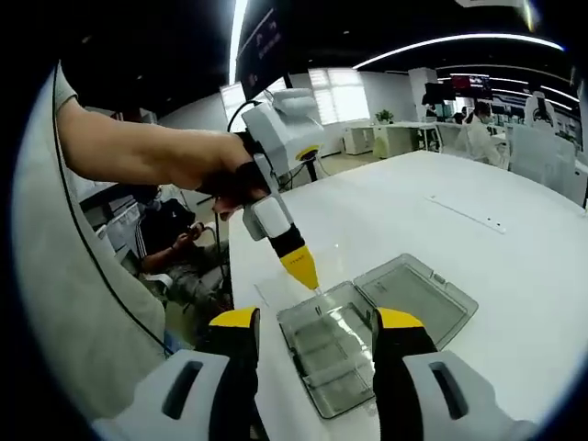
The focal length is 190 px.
**Question:** Which object has the greater depth, the lid at column 418, row 294 or the seated person at column 175, row 248?
**Answer:** The seated person is farther.

**Question:** What's the distance to the spot at pixel column 239, row 245 from the camera position?
**Answer:** The spot at pixel column 239, row 245 sits about 52.3 cm away.

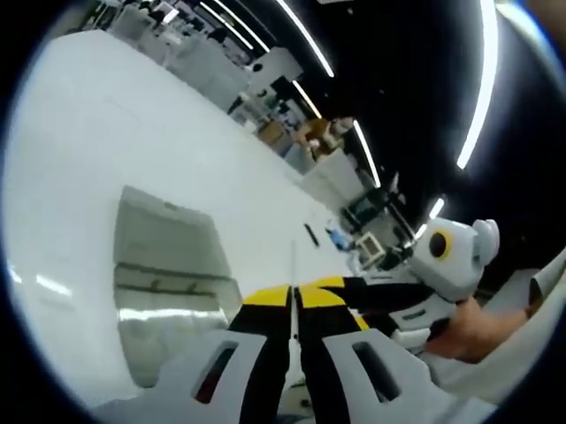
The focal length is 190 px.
**Question:** Which object has the greater depth, the spot at pixel column 308, row 92 or the fixture at column 168, row 265?
**Answer:** The spot at pixel column 308, row 92 is farther.

**Question:** What's the distance to the spot at pixel column 234, row 274 from the camera position?
**Answer:** The spot at pixel column 234, row 274 sits about 30.3 cm away.

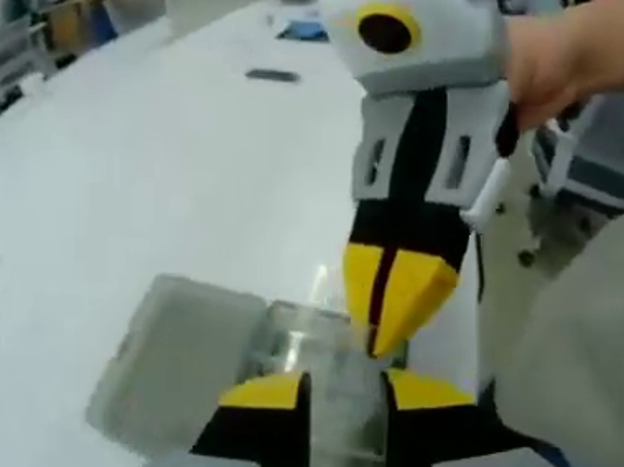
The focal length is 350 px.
**Question:** Which object has the greater depth, the spot at pixel column 377, row 30 or the spot at pixel column 213, row 318?
**Answer:** The spot at pixel column 213, row 318 is farther.

**Question:** What's the distance to the spot at pixel column 254, row 7 from the camera position?
**Answer:** The spot at pixel column 254, row 7 sits about 123.7 cm away.

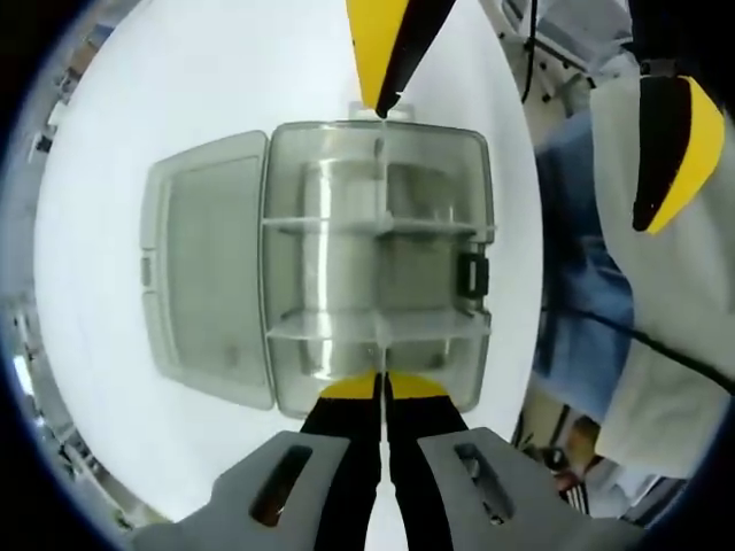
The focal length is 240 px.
**Question:** Which object has the greater depth, the fixture at column 287, row 149 or the divider at column 380, row 247?
**Answer:** The divider is farther.

**Question:** What's the distance to the spot at pixel column 431, row 398 from the camera position?
**Answer:** The spot at pixel column 431, row 398 sits about 8.0 cm away.

